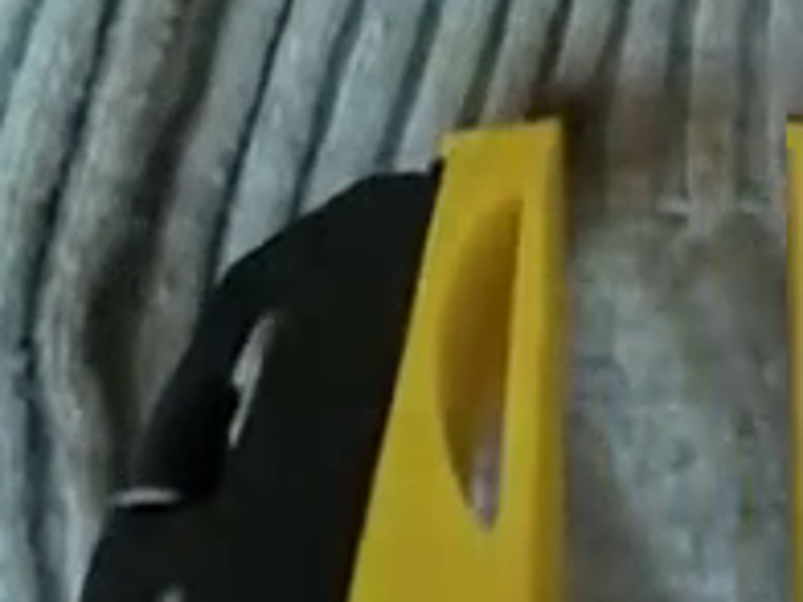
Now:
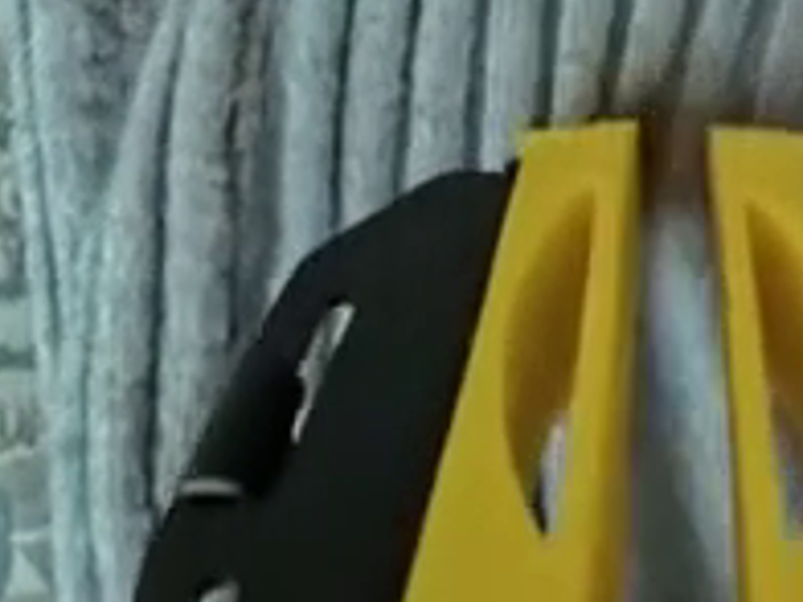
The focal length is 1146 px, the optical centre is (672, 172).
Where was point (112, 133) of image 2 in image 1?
out of view
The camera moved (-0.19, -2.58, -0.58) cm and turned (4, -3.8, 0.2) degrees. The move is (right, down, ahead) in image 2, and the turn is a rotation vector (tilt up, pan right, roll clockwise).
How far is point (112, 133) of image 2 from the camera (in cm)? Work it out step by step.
In image 1: out of view, so can't triangulate
Estimated depth ≈ 15.8 cm
